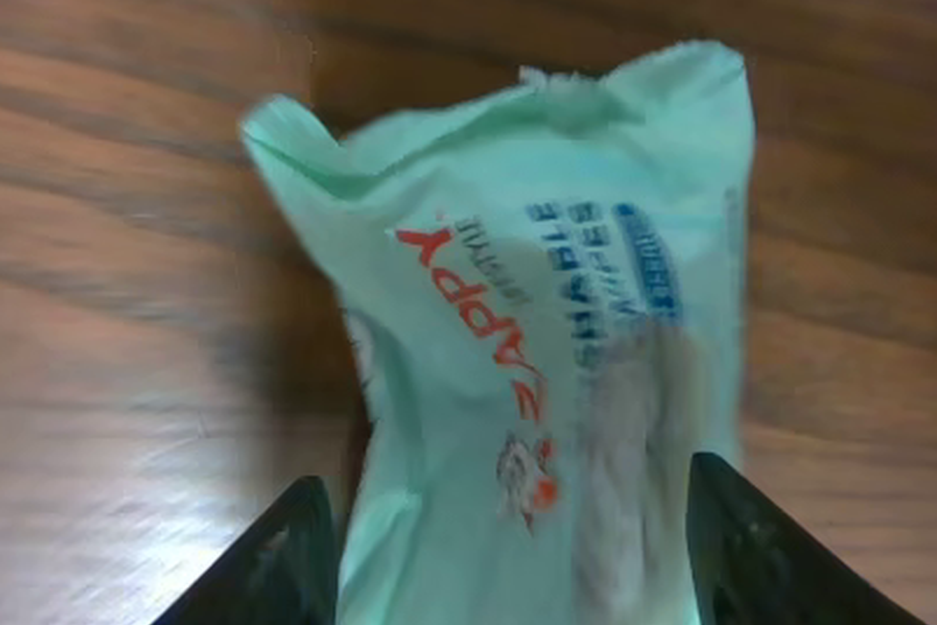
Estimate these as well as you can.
Question: For the fingertips to meet the mint wipes pack at (520,218), what sideways, vertical and forward/back shift is required?
Answer: 0.5 cm right, 2.8 cm up and 3.7 cm forward

